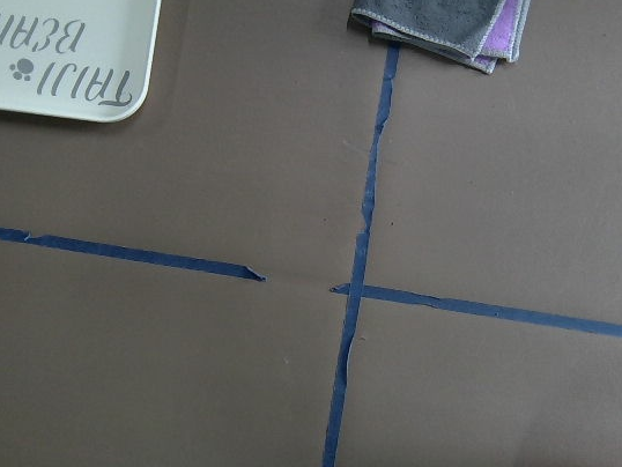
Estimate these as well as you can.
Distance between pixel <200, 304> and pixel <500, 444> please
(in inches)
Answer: approximately 10 inches
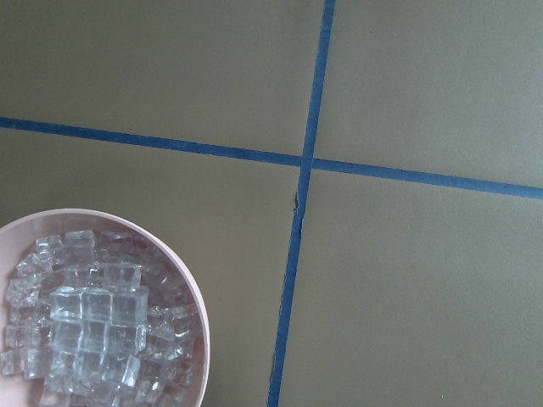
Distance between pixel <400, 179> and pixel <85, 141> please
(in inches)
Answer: approximately 12 inches
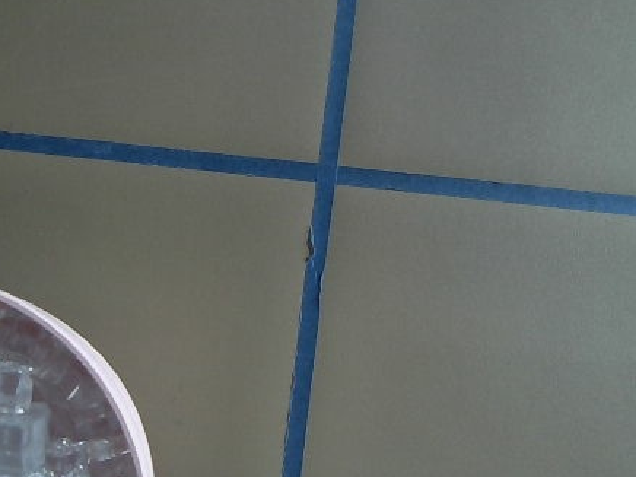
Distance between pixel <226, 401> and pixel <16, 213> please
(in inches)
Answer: approximately 6 inches
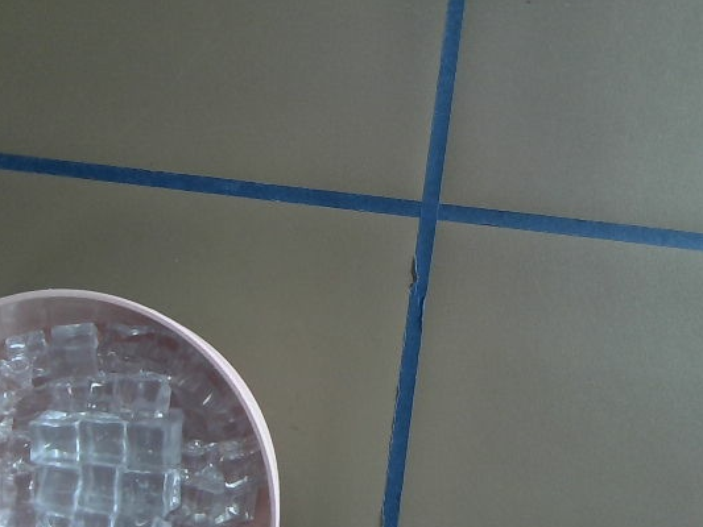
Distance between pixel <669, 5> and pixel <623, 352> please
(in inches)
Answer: approximately 8 inches
